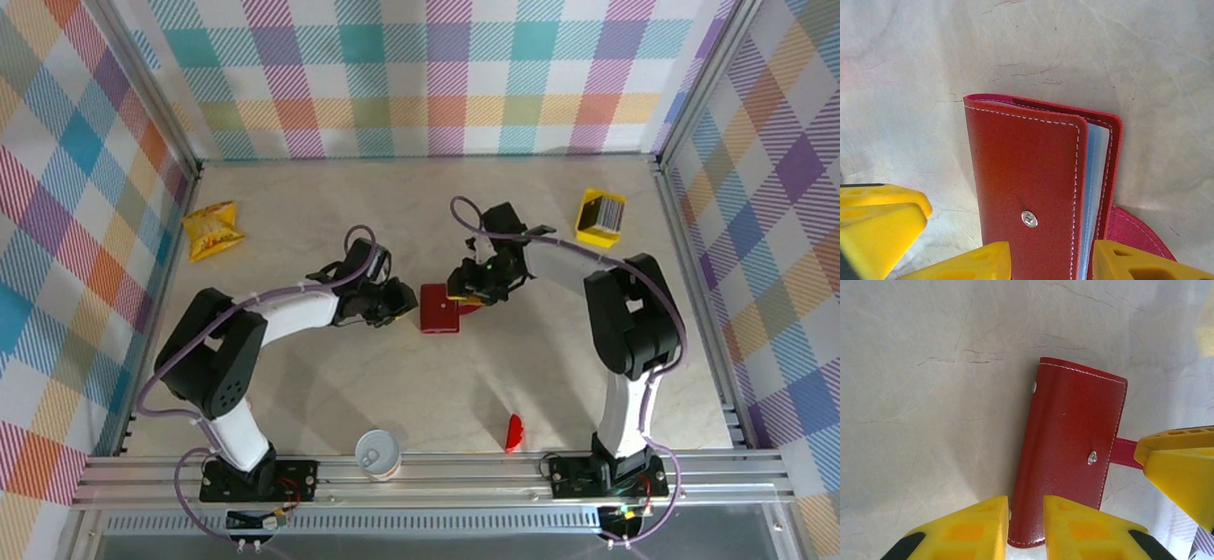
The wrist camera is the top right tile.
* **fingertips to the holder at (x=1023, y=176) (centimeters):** 3.7
